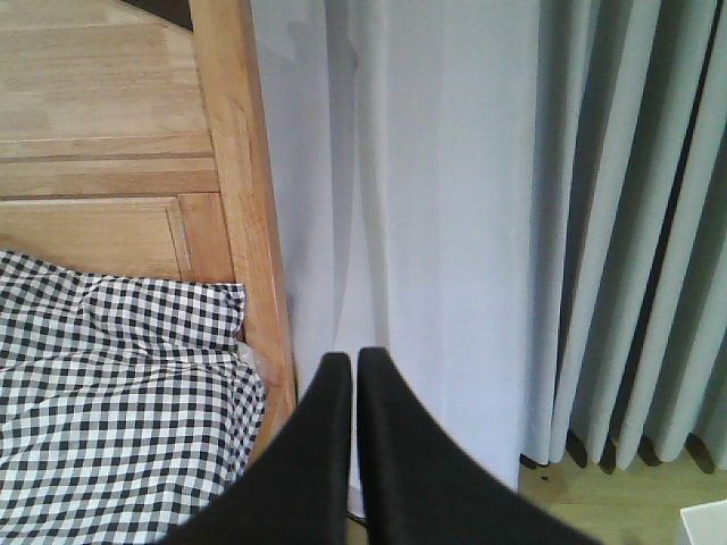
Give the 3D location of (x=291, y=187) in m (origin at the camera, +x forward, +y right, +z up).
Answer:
(0.909, -0.094, 0.098)

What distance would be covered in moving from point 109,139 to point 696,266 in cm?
101.3

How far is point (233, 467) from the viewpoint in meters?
0.70

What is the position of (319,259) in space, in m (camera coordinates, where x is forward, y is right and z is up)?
(0.948, -0.050, -0.019)

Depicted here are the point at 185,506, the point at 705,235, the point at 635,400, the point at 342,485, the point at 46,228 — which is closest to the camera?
the point at 342,485

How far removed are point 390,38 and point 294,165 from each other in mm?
246

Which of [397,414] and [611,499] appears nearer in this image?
[397,414]

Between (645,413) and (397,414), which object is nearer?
(397,414)

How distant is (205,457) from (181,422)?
0.06 metres

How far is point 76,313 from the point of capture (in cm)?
80.2

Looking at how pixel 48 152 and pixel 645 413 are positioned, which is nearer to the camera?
pixel 48 152

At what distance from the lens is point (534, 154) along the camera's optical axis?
2.780ft

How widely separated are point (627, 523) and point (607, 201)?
0.66 m

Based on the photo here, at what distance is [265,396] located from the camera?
86.9 centimetres

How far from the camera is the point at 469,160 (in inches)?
33.60

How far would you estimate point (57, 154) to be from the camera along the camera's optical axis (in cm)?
78.6

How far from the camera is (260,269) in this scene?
0.83 meters

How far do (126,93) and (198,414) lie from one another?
42.3 cm

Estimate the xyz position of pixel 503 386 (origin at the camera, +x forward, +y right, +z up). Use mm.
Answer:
(979, 267, -239)

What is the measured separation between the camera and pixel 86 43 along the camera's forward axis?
2.348ft

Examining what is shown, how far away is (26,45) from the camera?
720mm

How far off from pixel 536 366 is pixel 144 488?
0.77 meters

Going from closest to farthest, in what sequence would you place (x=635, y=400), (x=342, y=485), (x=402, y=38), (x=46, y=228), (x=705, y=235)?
(x=342, y=485)
(x=402, y=38)
(x=46, y=228)
(x=705, y=235)
(x=635, y=400)
